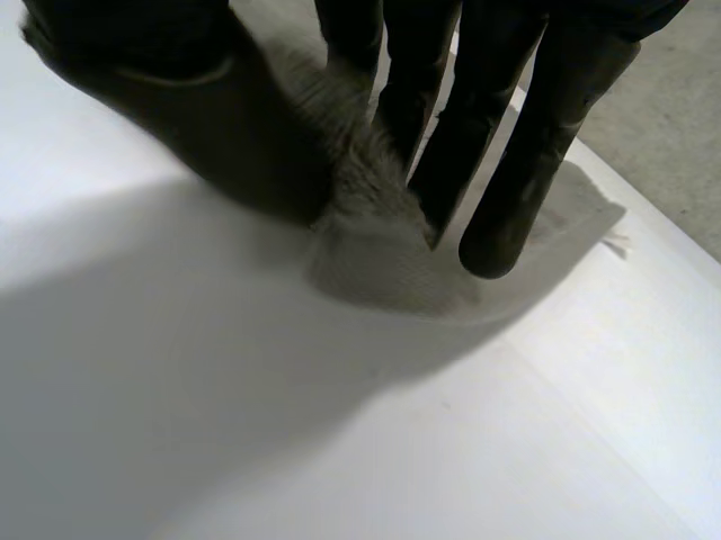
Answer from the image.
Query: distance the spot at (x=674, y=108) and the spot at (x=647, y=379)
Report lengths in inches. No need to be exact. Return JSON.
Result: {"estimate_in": 19}
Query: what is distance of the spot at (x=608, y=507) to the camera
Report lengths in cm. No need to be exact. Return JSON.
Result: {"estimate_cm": 14}
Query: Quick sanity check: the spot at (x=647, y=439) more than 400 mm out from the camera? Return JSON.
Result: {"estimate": false}
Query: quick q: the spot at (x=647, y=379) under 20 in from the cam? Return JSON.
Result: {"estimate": true}
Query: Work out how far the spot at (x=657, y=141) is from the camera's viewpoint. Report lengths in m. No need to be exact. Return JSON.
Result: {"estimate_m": 0.57}
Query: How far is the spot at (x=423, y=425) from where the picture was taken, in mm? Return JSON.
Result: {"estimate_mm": 123}
